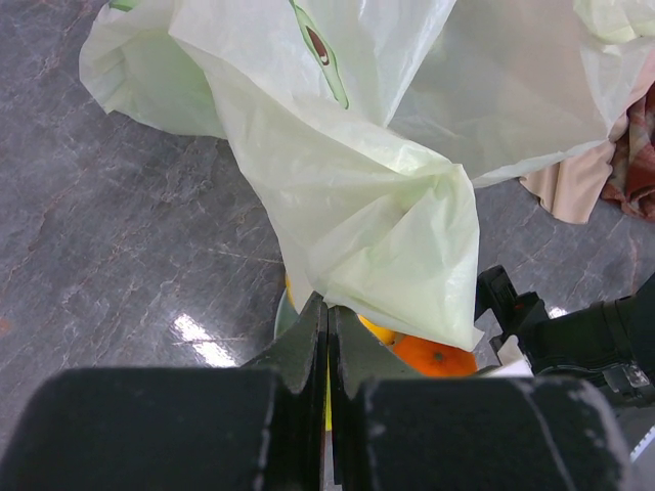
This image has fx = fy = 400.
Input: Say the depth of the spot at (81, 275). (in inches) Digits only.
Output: 13.6
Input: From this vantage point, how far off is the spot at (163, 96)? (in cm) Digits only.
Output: 30.8
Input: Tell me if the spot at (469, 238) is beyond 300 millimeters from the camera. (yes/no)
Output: no
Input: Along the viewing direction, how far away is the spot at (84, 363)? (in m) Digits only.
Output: 0.347
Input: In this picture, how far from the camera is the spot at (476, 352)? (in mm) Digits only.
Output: 438
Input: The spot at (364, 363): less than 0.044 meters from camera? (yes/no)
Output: no
